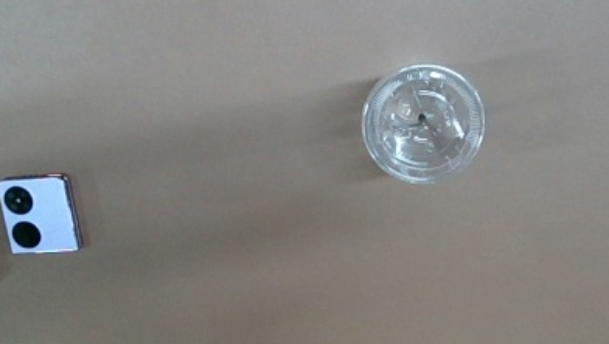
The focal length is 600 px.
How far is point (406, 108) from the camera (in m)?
0.48
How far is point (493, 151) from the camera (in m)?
0.63
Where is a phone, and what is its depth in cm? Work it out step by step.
Location: (41, 214)
Edges: (32, 176), (47, 252)
Size in the image = sqrt((47 - 32)^2 + (252 - 176)^2) = 77 px
Actual size: about 8.6 cm
Depth = focal length * actual size / size in the image = 600 * 8.6 / 77 = 67.0 cm
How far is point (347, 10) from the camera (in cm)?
59.5
